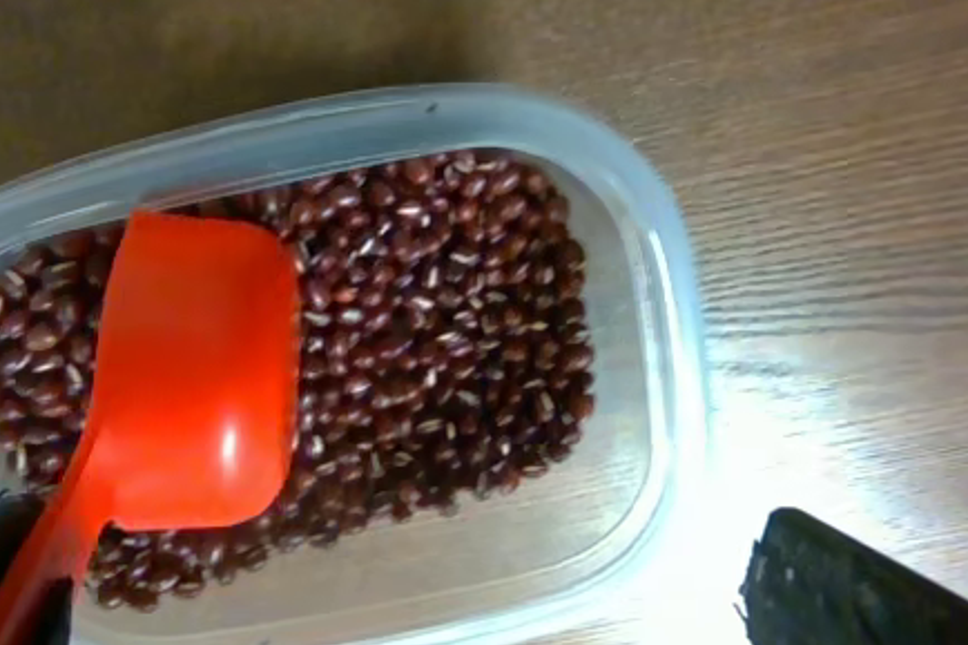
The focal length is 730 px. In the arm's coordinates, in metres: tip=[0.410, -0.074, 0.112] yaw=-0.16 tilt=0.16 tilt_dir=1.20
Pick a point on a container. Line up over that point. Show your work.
Container: pixel (436, 588)
Going straight down, the gripper lands at: (402, 326)
Gap right in the image ≈ 0.011 m
Gap up in the image ≈ -0.102 m
Image right, in the arm's axes = (cos(yaw), sin(yaw)) = (cos(-0.16), sin(-0.16)) = (0.987, -0.159)
Image up, in the arm's axes = (-sin(yaw), cos(yaw)) = (0.159, 0.987)
Move = gap right * image right + gap up * image up = 0.011 * (0.987, -0.159) + (-0.102) * (0.159, 0.987) = (-0.005, -0.102) m
New position = tip + move = (0.410, -0.074) + (-0.005, -0.102) = (0.405, -0.176) m
Length of the move = sqrt((-0.005)^2 + (-0.102)^2) = 0.102 m
Lined up before the move (within 0.02 m)? 0.102 >= 0.02, so no
